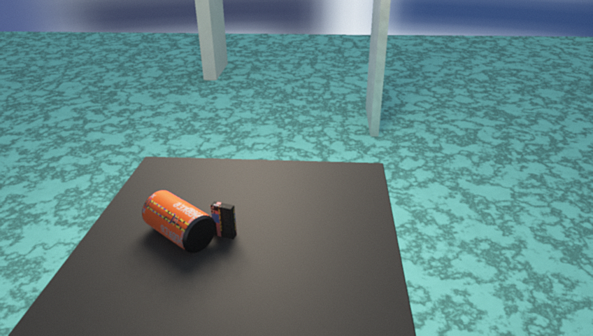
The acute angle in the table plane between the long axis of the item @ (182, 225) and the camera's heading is 49 deg.
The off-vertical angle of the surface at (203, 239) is 0 deg.
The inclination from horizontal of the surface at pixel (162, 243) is 0 deg.
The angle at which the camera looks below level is 29 deg.
